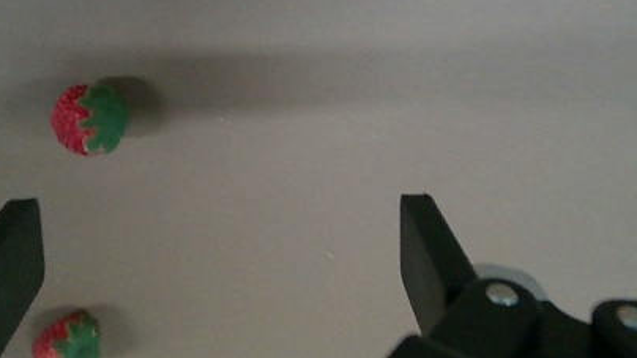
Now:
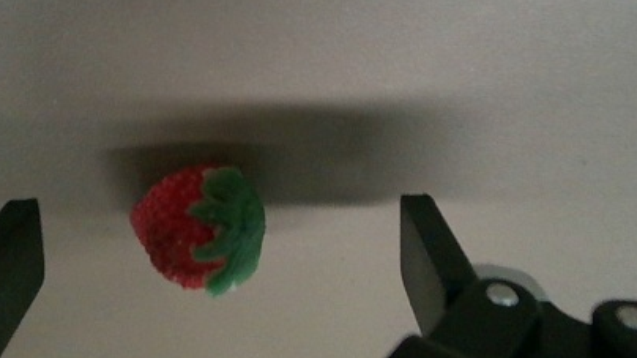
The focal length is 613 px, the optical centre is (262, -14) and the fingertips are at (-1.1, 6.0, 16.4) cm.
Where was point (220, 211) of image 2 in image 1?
[93, 102]
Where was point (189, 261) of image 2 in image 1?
[77, 133]
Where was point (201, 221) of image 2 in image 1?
[82, 107]
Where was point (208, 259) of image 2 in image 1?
[85, 129]
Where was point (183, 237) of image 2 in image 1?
[73, 119]
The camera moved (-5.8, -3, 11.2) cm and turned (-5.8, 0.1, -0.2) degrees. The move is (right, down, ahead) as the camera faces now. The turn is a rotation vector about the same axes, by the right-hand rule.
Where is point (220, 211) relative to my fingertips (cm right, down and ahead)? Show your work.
In image 1: (93, 102)
Lens distortion: small
With the camera's turn undone = (93, 102) rotated by (5.8, -0.1, 0.2) degrees = (94, 38)
Parallax in y = 38 - 211 = -173 px
Pixels from centre = 38 - (-14) = 52 px
Depth = (focal length * move down - pixels from centre * move ahead) / parallax = (613 * (-3) - 52 * 11.2) / (-173) = (-1839 - 582.4) / (-173) = -2421.4 / (-173) = 14.0 cm
Right of the camera = (x - centre x) * depth / focal length = (220 - 262) * 14.0 / 613 = -1.0 cm
Down from the camera = (y - centre y) * depth / focal length = (211 - (-14)) * 14.0 / 613 = 5.1 cm
Offset = (right, down, depth) - fingertips = (-1.0, 5.1, 14.0) - (-1.1, 6.0, 16.4) = (0.1, -0.9, -2.4) cm
Is that point where the fingertips would close? maybe
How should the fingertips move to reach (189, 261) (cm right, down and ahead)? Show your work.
In image 1: (77, 133)
Lens distortion: small
With the camera's turn undone = (77, 133) rotated by (5.8, -0.1, 0.2) degrees = (79, 68)
Parallax in y = 68 - 261 = -193 px
Pixels from centre = 68 - (-14) = 82 px
Depth = (focal length * move down - pixels from centre * move ahead) / parallax = (613 * (-3) - 82 * 11.2) / (-193) = (-1839 - 918.4) / (-193) = -2757.4 / (-193) = 14.3 cm
Right of the camera = (x - centre x) * depth / focal length = (189 - 262) * 14.3 / 613 = -1.7 cm
Down from the camera = (y - centre y) * depth / focal length = (261 - (-14)) * 14.3 / 613 = 6.4 cm
Offset = (right, down, depth) - fingertips = (-1.7, 6.4, 14.3) - (-1.1, 6.0, 16.4) = (-0.6, 0.4, -2.1) cm
Is that point where the fingertips would close? yes
